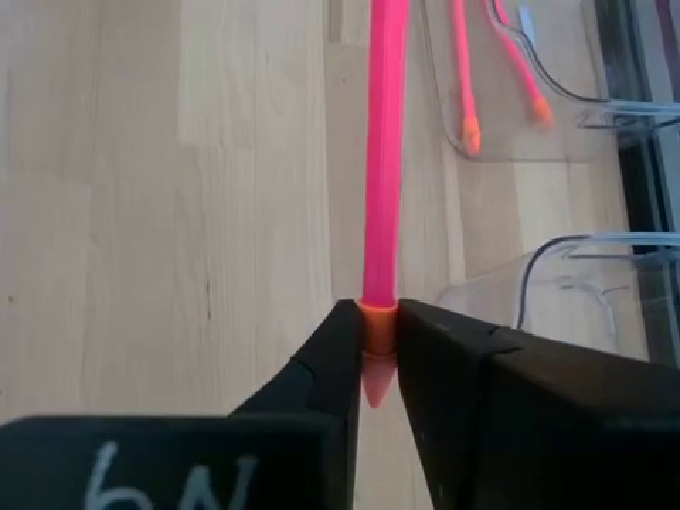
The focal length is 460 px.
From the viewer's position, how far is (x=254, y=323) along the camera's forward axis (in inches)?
10.65

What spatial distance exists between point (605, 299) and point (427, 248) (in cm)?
14.7

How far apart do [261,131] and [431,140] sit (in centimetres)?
12.1

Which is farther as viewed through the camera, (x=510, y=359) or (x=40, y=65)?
(x=40, y=65)

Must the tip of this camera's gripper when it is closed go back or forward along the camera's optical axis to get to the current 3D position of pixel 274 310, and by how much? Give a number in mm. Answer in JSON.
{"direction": "forward", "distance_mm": 166}

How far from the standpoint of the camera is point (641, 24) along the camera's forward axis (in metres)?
0.380

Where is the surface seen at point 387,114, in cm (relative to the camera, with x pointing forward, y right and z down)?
(9.2, 0.9, -2.8)

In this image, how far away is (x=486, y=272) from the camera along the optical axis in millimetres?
319

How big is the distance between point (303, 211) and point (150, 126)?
0.107m

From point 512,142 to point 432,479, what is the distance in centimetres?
31.3

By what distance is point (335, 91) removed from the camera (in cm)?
31.3

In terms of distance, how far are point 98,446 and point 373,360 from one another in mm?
73

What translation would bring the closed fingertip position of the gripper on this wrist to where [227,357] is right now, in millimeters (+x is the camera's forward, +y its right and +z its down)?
(154, -73, 42)

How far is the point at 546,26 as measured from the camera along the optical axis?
0.375m

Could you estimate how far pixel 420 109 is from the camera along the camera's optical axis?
1.079 ft

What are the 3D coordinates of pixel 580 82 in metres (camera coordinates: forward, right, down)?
(0.374, 0.197, -0.141)

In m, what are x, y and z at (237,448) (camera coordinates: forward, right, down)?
(0.033, -0.008, 0.014)

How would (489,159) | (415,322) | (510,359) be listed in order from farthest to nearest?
(489,159) > (415,322) > (510,359)

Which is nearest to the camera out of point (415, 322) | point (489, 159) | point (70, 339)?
point (415, 322)

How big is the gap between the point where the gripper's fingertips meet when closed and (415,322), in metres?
0.022

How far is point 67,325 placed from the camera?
0.244 meters

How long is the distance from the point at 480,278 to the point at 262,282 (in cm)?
15.0

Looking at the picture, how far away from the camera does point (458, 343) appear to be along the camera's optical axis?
7.2 cm

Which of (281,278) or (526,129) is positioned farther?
(526,129)

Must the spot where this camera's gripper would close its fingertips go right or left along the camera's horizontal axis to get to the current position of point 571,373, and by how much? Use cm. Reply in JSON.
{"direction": "right", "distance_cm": 2.0}

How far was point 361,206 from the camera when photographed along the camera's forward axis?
0.304 meters

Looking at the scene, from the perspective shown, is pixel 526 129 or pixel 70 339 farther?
pixel 526 129
